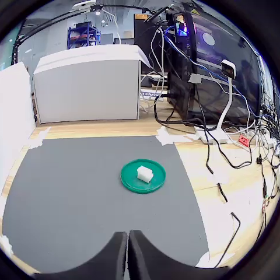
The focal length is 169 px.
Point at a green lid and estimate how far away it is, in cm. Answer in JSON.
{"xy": [154, 183], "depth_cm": 29.5}
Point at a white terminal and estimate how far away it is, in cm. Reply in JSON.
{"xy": [144, 173], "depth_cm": 30.2}
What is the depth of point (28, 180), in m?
0.29
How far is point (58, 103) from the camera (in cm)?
46.4
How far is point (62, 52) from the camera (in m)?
0.41
